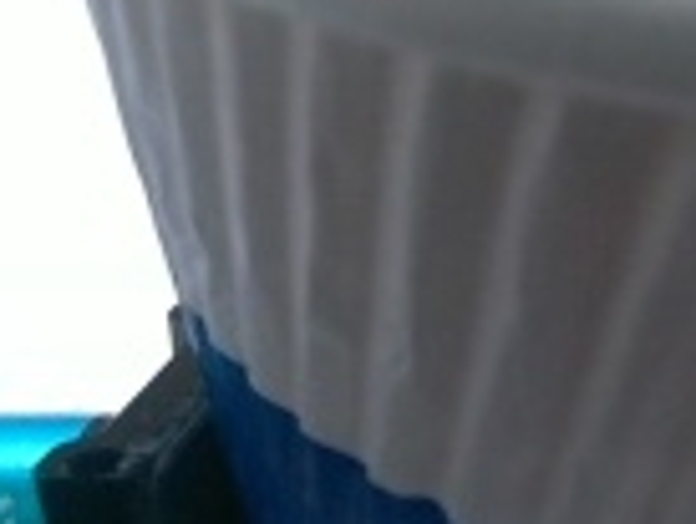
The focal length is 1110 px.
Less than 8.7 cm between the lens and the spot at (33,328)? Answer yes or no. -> no
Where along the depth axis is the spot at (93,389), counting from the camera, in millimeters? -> 176 mm
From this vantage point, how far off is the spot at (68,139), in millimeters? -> 229 mm
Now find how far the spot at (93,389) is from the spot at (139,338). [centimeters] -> 1.2 cm
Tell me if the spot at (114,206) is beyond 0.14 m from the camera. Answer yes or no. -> yes
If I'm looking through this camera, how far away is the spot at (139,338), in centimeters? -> 18.4 cm
